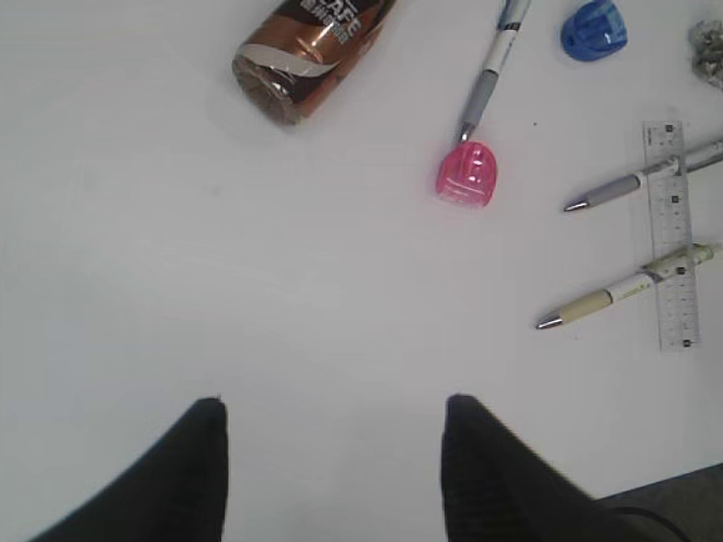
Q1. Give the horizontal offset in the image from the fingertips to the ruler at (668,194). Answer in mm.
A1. Roughly 240 millimeters to the right for the ruler at (668,194).

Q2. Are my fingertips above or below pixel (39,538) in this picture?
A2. The fingertips appear above pixel (39,538) in the picture.

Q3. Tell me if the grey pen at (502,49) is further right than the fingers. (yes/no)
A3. Yes

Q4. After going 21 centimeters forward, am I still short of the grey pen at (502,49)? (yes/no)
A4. Yes

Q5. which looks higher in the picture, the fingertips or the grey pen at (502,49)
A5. In the picture, the grey pen at (502,49) appears higher than the fingertips.

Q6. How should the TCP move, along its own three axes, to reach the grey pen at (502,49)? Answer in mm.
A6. Measured from the fingertips in the end effector's frame, the grey pen at (502,49) lies 117 millimeters to the right, 68 millimeters up and 349 millimeters forward.

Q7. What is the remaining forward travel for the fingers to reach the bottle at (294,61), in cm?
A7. Approx. 27.5 centimeters.

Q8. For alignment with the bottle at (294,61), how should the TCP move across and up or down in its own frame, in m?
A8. The in-plane displacement from the gripper axis to the bottle at (294,61) amounts to 0.021 meters to the left and 0.062 meters up.

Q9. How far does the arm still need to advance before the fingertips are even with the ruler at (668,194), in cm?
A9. Approx. 33.2 centimeters.

